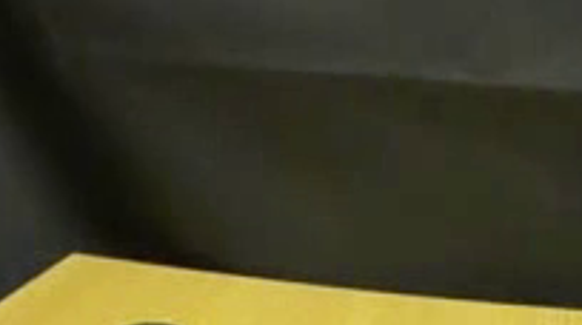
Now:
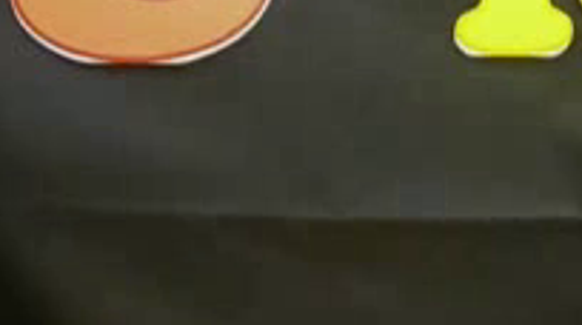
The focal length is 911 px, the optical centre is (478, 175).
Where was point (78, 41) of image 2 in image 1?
out of view
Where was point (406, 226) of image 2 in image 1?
[566, 102]
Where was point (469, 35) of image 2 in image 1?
out of view
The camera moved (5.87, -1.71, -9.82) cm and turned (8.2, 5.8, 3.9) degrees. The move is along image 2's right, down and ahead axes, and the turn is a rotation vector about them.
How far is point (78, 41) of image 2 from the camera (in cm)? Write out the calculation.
In image 1: out of view, so can't triangulate
Depth by eye: about 75.4 cm
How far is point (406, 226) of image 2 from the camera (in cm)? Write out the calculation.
In image 1: (566, 102)
Lens distortion: too large to triangulate
Depth by eye: about 79.4 cm
